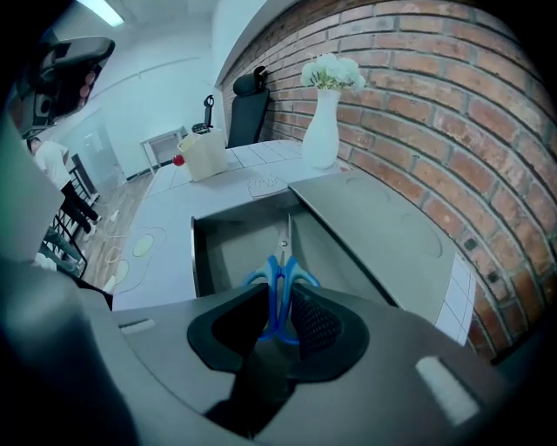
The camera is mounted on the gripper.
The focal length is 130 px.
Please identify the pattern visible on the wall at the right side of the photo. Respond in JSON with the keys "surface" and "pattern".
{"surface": "wall", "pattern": "brick"}
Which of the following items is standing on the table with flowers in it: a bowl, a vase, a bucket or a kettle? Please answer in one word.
Vase
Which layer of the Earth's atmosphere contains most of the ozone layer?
Most of the ozone layer is located in the stratosphere.
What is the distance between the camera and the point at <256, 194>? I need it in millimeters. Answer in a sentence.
The estimated depth of the point at <256, 194> from the camera is 254 millimeters.
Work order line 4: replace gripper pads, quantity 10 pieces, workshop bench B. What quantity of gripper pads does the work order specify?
10 pieces
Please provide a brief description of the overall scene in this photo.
The photo shows a wide-angle view of a light-coloured work surface in an indoor room, with black gripper jaws in the foreground near a pair of blue-handled scissors and an open grey box. A white vase of pale flowers stands beside a brick wall. A person in a white top and dark trousers is visible in the background on the left.
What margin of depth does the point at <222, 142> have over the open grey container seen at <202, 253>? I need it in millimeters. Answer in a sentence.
Relative to the camera, the point at <222, 142> is deeper than the open grey container seen at <202, 253> by 125 millimeters.
